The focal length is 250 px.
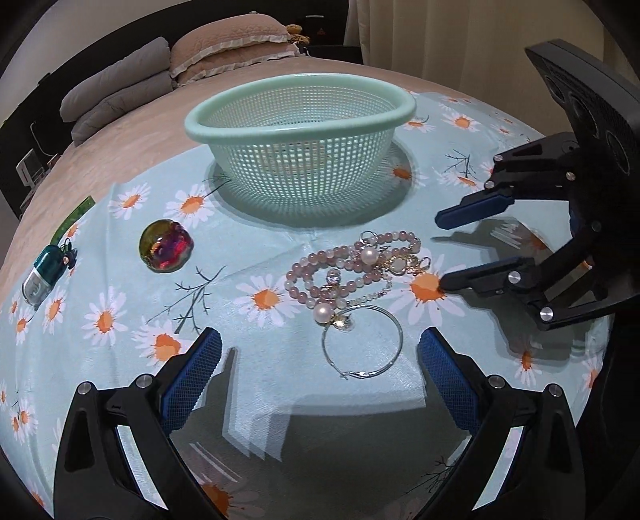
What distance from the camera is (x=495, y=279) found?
0.109 metres

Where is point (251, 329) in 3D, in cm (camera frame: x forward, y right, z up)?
(13.3, -3.9, -3.9)

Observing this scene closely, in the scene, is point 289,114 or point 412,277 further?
point 289,114

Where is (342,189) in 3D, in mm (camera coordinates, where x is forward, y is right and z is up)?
(195, 18, 58)

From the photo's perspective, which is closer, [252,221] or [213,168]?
[252,221]

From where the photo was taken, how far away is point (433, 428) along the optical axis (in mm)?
93

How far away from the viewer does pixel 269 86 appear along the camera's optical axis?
24.1cm

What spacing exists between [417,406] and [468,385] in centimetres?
4.9

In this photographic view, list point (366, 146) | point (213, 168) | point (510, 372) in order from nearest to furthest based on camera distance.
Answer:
1. point (510, 372)
2. point (366, 146)
3. point (213, 168)

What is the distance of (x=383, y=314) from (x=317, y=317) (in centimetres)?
3.8

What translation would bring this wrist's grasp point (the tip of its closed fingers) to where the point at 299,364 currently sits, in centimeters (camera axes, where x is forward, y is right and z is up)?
(-1.1, -1.0, -1.9)

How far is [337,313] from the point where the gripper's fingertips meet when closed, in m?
0.014

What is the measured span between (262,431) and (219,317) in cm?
7.2

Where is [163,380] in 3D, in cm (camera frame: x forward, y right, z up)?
(6.6, -5.4, -4.2)

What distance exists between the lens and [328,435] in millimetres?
96

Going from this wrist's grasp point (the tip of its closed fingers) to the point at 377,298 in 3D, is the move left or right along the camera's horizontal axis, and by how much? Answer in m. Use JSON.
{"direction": "right", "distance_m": 0.035}

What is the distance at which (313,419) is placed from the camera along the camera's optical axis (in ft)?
0.333

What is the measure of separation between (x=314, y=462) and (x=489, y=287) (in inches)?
5.02

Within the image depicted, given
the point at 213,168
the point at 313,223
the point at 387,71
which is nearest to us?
the point at 313,223

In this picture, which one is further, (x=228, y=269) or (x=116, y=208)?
(x=116, y=208)

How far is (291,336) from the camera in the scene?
0.130m

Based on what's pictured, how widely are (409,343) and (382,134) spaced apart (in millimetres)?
133

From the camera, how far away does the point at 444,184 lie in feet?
0.703

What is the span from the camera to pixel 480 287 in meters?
0.117

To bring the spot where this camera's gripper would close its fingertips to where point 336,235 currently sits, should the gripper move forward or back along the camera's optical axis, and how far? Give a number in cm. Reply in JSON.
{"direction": "forward", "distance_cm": 4.7}

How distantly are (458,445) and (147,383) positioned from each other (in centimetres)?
14.3

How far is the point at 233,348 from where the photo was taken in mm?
125
